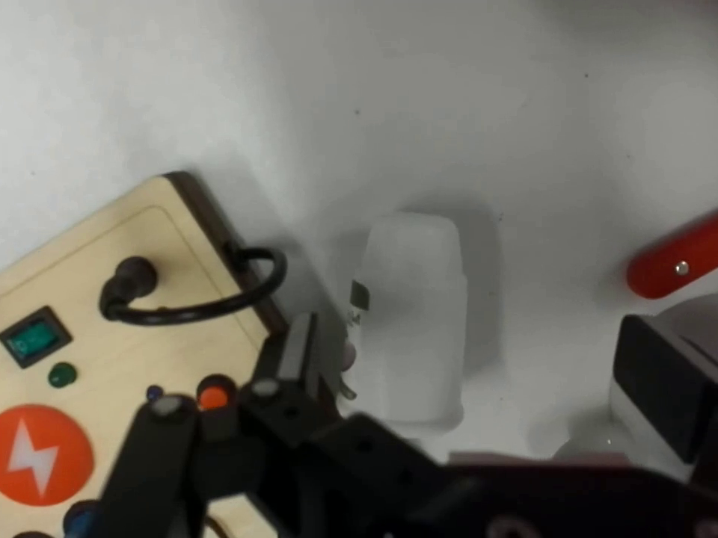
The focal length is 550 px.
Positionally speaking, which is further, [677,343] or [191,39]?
[191,39]

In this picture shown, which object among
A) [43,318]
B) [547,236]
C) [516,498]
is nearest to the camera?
[516,498]

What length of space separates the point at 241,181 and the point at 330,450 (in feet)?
0.439

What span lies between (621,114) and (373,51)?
0.091m

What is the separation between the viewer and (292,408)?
0.358 feet

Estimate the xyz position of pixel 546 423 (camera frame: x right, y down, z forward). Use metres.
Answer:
(0.078, 0.064, 0.227)

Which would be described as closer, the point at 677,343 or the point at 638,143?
the point at 677,343

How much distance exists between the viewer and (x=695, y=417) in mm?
126

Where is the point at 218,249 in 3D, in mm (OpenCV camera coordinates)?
(-47, -6, 185)

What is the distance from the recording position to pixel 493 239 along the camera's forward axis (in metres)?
0.207

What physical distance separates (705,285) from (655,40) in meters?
0.093

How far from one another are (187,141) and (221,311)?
0.240 feet

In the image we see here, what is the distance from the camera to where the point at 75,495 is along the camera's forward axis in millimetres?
201

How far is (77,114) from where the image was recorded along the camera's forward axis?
0.644ft

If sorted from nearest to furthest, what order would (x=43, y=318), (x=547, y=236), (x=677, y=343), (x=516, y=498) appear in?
(x=516, y=498), (x=677, y=343), (x=43, y=318), (x=547, y=236)

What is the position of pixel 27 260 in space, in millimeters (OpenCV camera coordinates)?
(-109, -3, 182)

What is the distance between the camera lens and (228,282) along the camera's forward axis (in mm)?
184

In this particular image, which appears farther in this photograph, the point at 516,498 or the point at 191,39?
the point at 191,39

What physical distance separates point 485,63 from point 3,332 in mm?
189

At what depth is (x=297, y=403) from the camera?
111 millimetres

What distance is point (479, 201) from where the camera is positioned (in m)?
0.204

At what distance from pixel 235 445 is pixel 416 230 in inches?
3.79

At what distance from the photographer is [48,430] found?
0.636ft
